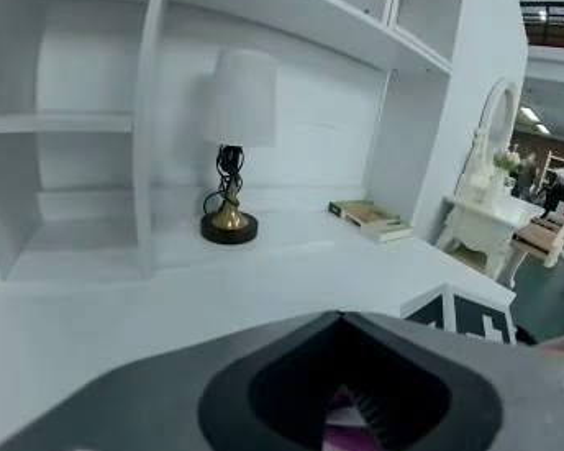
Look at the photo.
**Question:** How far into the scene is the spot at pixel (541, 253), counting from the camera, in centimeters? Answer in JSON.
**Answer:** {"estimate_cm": 85.1}

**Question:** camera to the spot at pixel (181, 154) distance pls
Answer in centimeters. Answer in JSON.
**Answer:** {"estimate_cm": 58.1}

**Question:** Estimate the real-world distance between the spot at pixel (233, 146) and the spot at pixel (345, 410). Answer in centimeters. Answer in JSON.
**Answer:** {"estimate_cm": 47.2}

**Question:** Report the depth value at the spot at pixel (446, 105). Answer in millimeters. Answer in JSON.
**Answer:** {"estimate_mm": 546}

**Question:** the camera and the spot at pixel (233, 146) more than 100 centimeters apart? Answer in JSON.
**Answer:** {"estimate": false}

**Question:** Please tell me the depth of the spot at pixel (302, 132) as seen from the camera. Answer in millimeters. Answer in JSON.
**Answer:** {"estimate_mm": 684}

